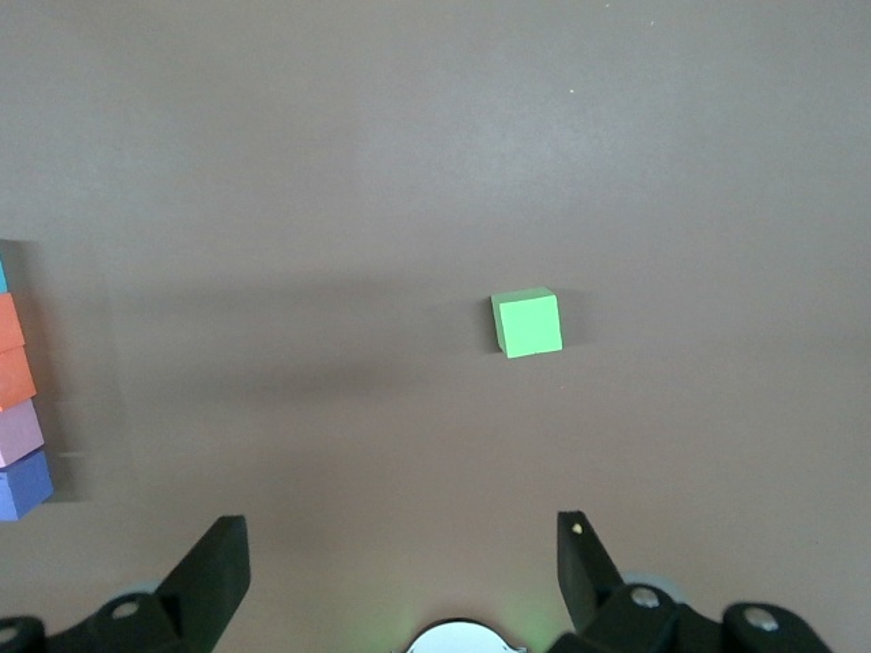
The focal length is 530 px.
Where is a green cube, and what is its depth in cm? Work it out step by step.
Location: (527, 323)
Edge pixels: (522, 290), (532, 354)
Size in the image = √((532 − 522)² + (354 − 290)²) = 65 px
Physical size ≈ 7.1 cm
Depth = focal length × physical size ÷ size in the image = 530 × 7.1 ÷ 65 = 57.9 cm
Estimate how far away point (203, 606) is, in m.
0.120
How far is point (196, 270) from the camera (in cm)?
58.8
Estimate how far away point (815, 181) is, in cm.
56.7
